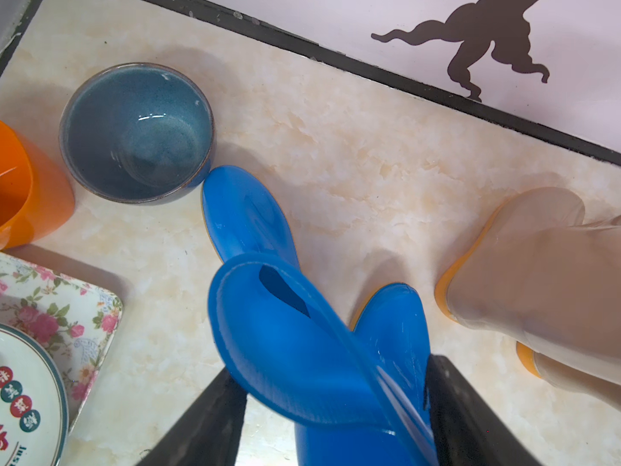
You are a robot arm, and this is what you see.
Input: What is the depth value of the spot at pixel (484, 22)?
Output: 32.5 cm
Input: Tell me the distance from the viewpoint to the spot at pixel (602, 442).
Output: 36.6 cm
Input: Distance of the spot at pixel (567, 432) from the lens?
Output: 36.3 cm
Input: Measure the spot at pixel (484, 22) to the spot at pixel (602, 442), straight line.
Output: 52.8 cm
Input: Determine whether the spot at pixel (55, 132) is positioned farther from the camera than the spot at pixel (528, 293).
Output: yep
